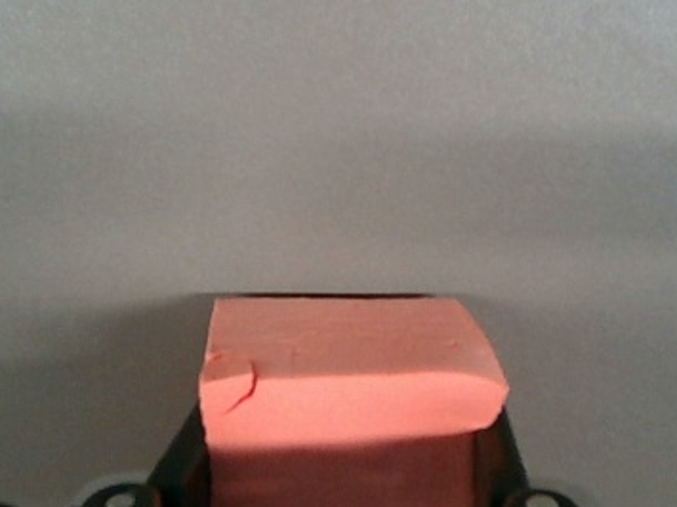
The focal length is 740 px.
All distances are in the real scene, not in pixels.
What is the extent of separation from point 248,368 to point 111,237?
7.7 cm

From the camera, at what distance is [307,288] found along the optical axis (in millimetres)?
203

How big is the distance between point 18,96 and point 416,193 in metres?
0.103

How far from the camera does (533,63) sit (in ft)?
0.627

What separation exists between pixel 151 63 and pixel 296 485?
0.108 metres

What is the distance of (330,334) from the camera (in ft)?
0.509

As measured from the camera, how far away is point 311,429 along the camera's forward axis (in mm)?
137

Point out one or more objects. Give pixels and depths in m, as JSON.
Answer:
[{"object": "orange block", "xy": [349, 387], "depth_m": 0.136}]

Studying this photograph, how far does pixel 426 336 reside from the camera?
6.23 inches

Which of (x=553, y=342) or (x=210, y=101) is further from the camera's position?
(x=553, y=342)

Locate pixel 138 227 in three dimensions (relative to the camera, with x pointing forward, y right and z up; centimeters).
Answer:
(19.6, -5.1, 0.7)

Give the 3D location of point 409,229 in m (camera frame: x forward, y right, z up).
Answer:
(0.200, 0.019, 0.007)

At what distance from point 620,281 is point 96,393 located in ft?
0.487

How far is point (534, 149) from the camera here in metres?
0.197

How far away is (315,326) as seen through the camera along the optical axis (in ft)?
0.527

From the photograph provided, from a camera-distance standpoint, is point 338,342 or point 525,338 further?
point 525,338

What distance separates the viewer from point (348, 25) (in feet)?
0.609
